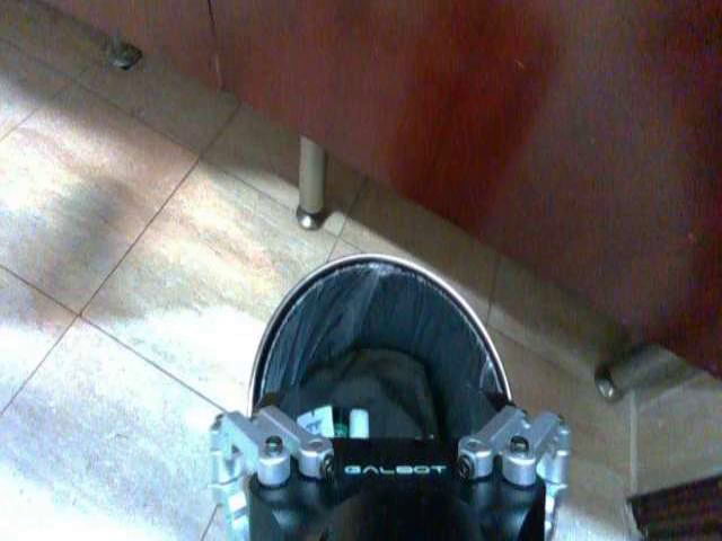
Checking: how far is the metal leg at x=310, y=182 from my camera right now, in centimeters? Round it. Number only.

64

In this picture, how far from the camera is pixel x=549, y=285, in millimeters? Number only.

743

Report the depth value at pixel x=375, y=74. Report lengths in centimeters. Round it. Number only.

43

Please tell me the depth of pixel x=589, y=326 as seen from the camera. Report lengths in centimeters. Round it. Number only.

72

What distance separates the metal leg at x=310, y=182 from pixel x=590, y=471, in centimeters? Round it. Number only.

60

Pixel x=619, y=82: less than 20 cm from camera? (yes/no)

no

